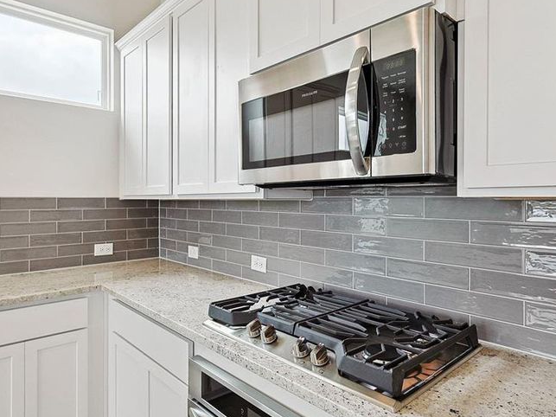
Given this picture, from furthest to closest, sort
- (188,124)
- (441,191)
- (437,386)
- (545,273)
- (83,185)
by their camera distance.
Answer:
(83,185), (188,124), (441,191), (545,273), (437,386)

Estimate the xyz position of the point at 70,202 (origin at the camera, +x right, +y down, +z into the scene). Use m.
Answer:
(-1.36, -0.04, 2.52)

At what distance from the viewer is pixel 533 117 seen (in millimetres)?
907

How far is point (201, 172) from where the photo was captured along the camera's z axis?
1948 millimetres

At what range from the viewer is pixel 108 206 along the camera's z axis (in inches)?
106

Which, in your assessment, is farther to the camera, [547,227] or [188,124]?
[188,124]

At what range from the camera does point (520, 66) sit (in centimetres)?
92

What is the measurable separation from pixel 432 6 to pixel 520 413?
0.97m

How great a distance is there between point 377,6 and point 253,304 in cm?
110

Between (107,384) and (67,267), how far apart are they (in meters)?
0.83

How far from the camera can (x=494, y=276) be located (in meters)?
1.23

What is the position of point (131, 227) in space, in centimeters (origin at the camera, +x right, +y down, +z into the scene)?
(-106, 13, 281)

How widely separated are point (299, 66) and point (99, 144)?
72.9 inches

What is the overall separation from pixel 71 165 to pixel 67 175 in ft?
0.22

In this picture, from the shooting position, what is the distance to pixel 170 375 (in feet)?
5.05

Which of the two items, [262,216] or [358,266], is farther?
[262,216]

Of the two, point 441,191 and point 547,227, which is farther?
point 441,191

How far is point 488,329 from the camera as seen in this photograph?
1248 mm

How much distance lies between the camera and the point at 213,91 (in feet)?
6.06

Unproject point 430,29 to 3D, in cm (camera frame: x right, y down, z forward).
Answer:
(38, -45, 99)

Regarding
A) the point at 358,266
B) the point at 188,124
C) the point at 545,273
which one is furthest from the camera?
the point at 188,124

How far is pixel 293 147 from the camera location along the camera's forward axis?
1.39 metres

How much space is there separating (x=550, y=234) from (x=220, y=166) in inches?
50.0
